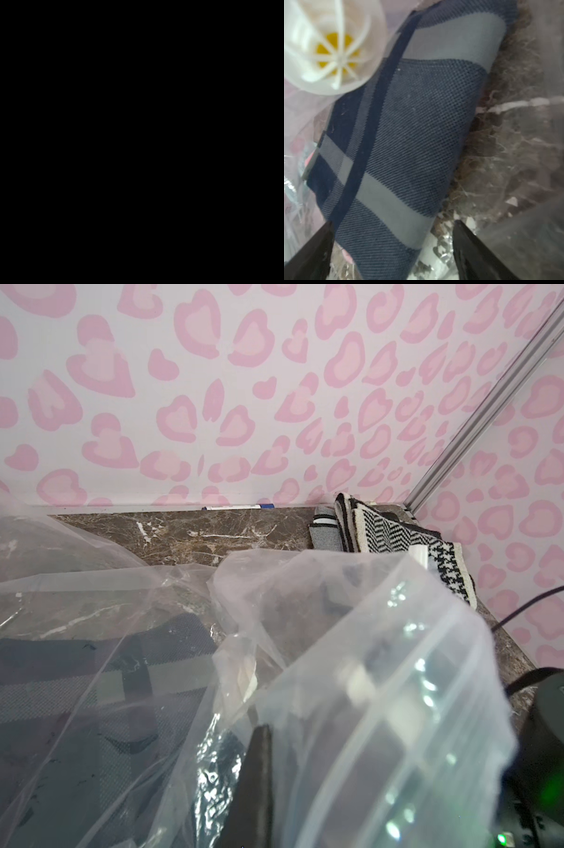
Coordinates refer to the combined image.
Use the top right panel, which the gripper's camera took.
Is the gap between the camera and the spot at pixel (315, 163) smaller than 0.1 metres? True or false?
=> false
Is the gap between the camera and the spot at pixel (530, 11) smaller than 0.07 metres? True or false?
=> false
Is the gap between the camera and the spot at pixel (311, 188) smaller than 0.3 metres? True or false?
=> true
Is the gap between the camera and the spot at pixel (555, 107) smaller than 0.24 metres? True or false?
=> true
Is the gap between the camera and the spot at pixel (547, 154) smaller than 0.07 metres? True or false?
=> false
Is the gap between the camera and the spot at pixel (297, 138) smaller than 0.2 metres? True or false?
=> false
